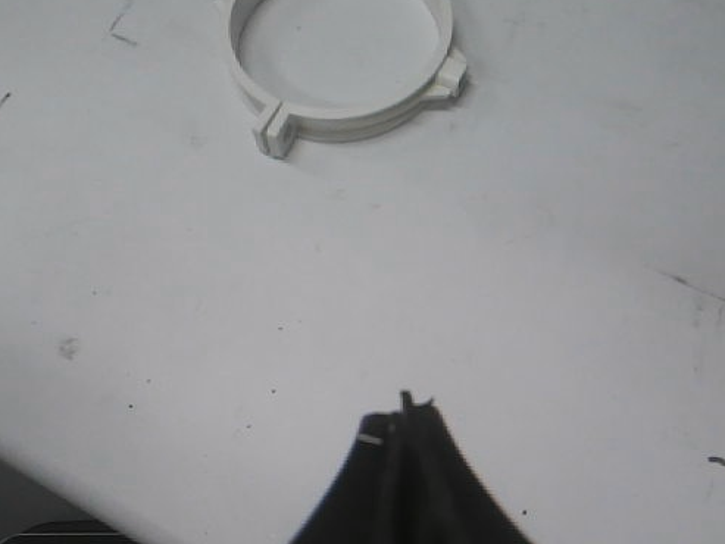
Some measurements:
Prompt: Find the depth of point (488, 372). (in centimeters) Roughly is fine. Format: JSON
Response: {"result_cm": 32}

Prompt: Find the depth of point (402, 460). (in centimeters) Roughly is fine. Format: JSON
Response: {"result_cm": 10}

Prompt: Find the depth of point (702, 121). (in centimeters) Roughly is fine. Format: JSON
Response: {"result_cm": 36}

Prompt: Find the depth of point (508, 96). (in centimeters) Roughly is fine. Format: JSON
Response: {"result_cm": 38}

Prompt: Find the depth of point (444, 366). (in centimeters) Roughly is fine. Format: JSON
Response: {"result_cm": 32}

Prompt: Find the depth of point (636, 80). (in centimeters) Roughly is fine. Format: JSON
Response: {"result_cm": 38}

